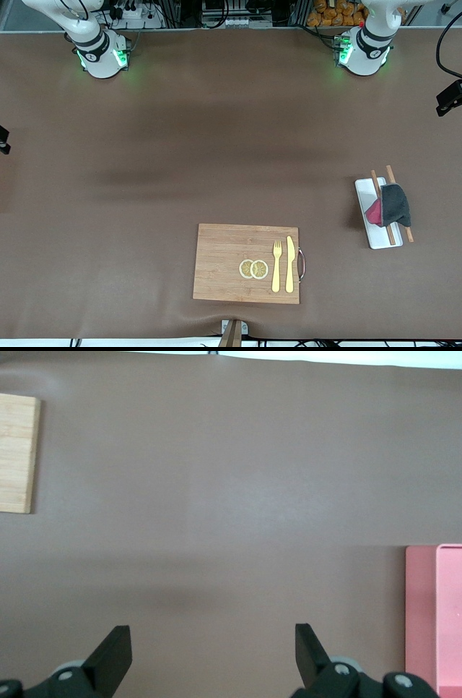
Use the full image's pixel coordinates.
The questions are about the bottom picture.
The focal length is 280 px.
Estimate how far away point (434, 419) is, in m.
0.600
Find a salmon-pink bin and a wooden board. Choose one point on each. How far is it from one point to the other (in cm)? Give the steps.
Salmon-pink bin: at (433, 617), depth ≈ 50.3 cm
Wooden board: at (16, 451), depth ≈ 55.6 cm
Offset across the image ≈ 86.2 cm
Depth offset = 55.6 - 50.3 = 5.3 cm
Total distance = √(offset across the image² + depth offset²) = √(86.2² + 5.3²) = 86.4 cm
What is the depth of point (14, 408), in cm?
55.8
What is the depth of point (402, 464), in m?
0.598
